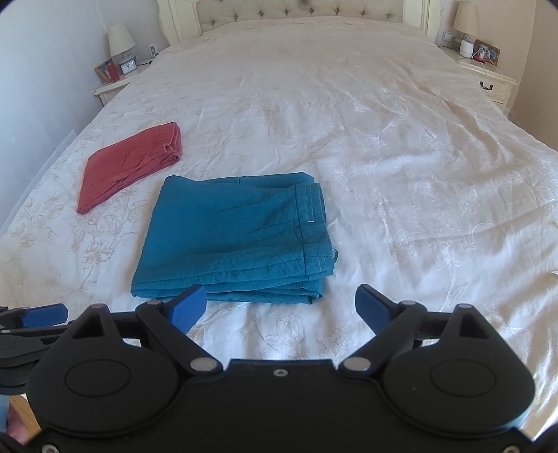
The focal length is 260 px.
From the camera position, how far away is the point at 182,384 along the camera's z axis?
0.050 metres

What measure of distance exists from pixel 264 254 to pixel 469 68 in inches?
67.62

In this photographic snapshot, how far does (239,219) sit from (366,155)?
30.0 centimetres

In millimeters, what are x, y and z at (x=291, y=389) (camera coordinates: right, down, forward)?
(2, 35, 50)

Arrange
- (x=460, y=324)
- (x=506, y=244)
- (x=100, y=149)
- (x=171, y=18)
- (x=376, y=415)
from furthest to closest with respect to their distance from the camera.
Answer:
1. (x=171, y=18)
2. (x=100, y=149)
3. (x=506, y=244)
4. (x=460, y=324)
5. (x=376, y=415)

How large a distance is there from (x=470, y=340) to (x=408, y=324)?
2.3 cm

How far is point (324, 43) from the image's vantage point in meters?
1.007

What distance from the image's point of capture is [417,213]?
417 millimetres

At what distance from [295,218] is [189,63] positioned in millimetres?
1089

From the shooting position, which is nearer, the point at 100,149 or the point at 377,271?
the point at 377,271

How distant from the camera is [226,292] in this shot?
361 millimetres

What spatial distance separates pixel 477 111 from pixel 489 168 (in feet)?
1.164

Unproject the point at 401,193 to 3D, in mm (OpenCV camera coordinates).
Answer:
(220, -66, 447)

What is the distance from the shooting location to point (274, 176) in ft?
1.547

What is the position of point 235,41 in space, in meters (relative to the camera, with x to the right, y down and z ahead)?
(-0.249, -0.981, 1.091)

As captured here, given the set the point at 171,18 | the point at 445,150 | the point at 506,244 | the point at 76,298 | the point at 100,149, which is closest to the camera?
the point at 506,244

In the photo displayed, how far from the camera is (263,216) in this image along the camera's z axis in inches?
16.49

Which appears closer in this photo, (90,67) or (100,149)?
(100,149)

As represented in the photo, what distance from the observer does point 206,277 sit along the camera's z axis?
34.8cm

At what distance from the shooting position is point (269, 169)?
0.518 metres

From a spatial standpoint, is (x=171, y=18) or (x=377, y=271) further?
(x=171, y=18)

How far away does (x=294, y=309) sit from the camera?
1.153 feet

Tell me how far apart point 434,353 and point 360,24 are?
1.585 meters
